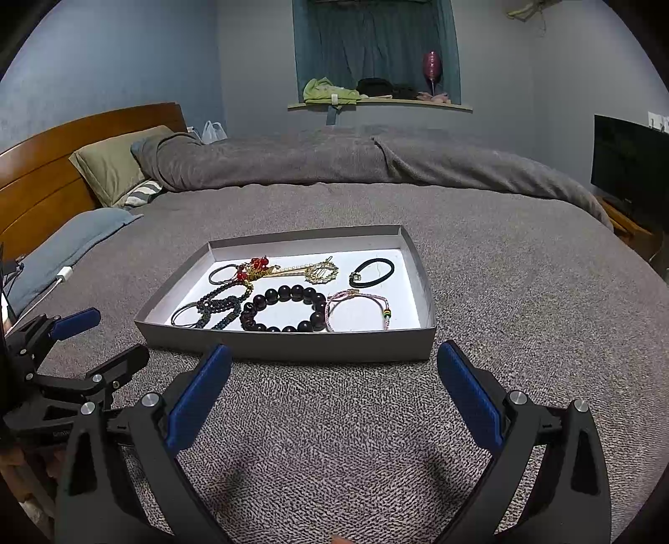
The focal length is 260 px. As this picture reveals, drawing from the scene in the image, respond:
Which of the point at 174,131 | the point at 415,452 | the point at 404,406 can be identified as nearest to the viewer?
the point at 415,452

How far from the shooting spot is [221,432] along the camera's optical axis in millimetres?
148

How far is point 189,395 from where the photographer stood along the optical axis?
0.07 meters

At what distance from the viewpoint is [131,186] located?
0.85 metres

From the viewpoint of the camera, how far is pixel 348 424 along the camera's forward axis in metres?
0.15

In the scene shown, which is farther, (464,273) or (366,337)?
(464,273)

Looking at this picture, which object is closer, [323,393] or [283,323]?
[323,393]

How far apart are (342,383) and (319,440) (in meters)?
0.05

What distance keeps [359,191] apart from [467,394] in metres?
0.59

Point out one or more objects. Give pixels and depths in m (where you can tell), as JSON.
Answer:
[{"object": "shallow grey cardboard tray", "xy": [293, 350], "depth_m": 0.194}, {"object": "pink cord bracelet", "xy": [355, 307]}, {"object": "black hair tie", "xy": [372, 272]}, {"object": "black bead bracelet", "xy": [284, 307]}, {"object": "wooden headboard", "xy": [50, 175]}]

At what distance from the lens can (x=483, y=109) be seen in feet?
5.26

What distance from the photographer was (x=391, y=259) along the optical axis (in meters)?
0.32

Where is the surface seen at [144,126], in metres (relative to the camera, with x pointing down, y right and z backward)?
(-0.896, -1.123, -1.048)

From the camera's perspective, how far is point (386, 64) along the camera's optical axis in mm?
1976

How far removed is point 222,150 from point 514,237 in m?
1.15

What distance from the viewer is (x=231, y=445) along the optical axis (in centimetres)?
13.8

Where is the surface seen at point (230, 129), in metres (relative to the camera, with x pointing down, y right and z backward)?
(-1.416, -0.979, -2.077)

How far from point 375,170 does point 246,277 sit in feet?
1.68
